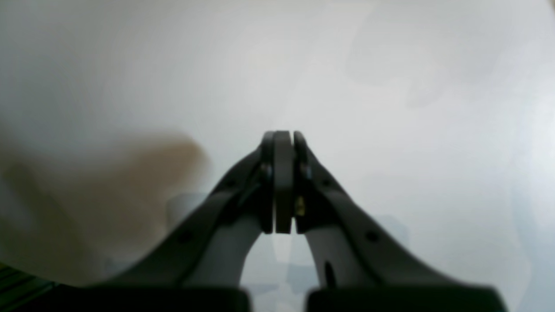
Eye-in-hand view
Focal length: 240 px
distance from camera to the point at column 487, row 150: 6.4 in.
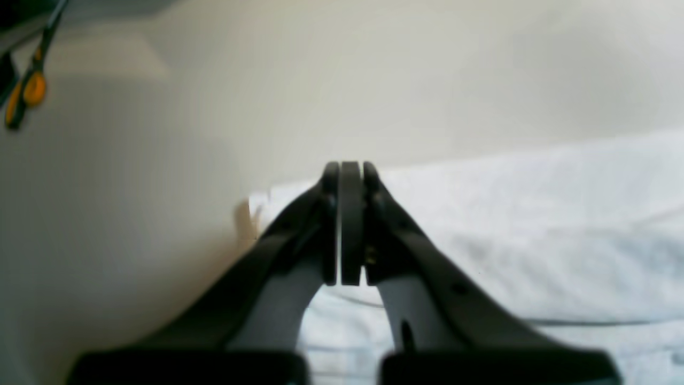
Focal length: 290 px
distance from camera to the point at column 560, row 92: 7.5 in.
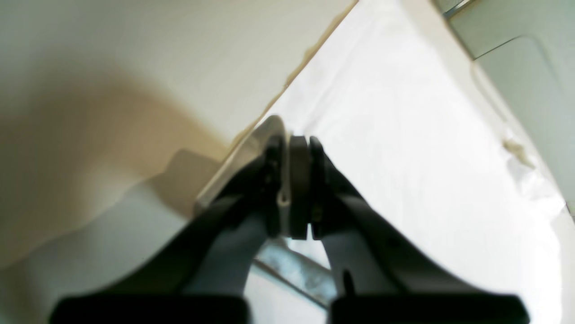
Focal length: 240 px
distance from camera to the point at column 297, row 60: 8.4 in.
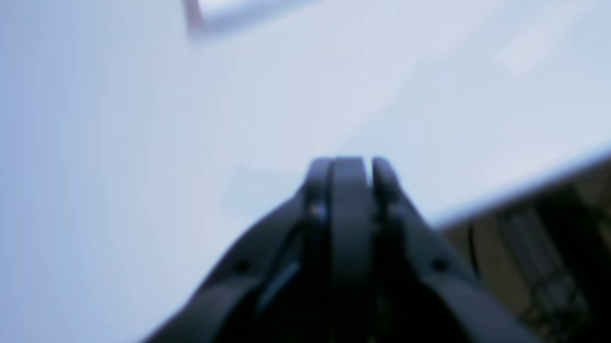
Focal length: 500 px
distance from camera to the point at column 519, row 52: 6.1 in.
